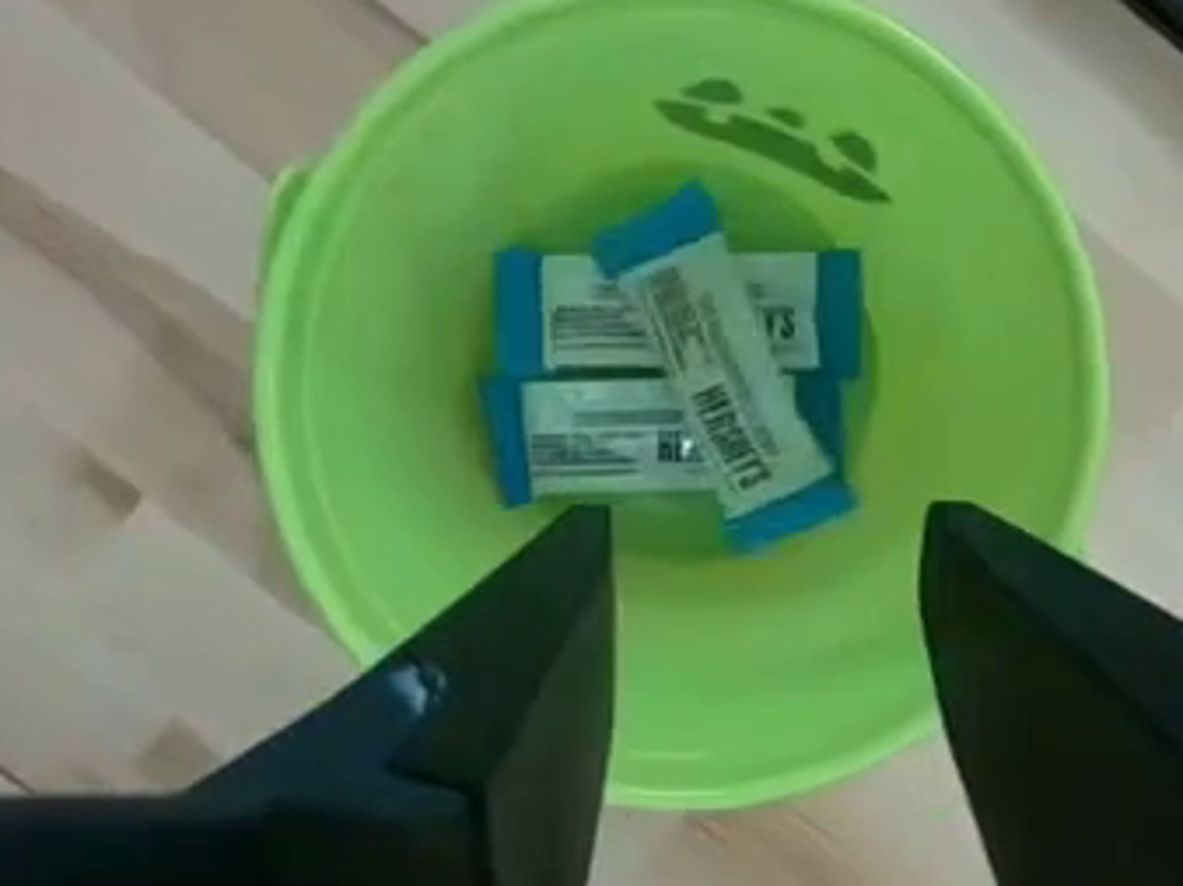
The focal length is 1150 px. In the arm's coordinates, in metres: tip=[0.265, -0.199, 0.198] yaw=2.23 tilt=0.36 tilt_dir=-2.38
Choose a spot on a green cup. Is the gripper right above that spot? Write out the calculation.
Green cup: at (652, 78)
Going straight down, the gripper lands at: (765, 451)
Error right in the image ~ -0.025 m
Error up in the image ~ 0.080 m
Image right, in the arm's axes = (cos(yaw), sin(yaw)) = (cos(2.23), sin(2.23)) = (-0.612, 0.790)
Image up, in the arm's axes = (-sin(yaw), cos(yaw)) = (-0.790, -0.612)
Move = error right * image right + error up * image up = -0.025 * (-0.612, 0.790) + 0.080 * (-0.790, -0.612) = (-0.048, -0.069) m
Goal = tip + move = (0.265, -0.199) + (-0.048, -0.069) = (0.217, -0.268) m
Length of the move = sqrt((-0.048)**2 + (-0.069)**2) = 0.084 m
Lined up (within 0.02 m)? 0.084 >= 0.02, so no
